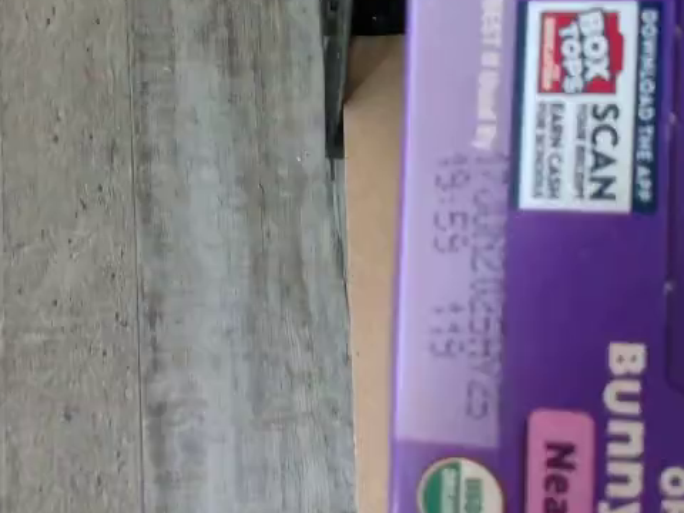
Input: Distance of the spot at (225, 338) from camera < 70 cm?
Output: Yes.
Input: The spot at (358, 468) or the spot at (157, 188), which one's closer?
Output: The spot at (358, 468).
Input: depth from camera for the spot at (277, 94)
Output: About 38.0 cm.
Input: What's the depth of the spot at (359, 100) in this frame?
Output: About 30.7 cm.
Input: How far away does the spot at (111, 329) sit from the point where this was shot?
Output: About 37.1 cm.
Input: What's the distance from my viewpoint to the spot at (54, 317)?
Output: About 37.0 cm.
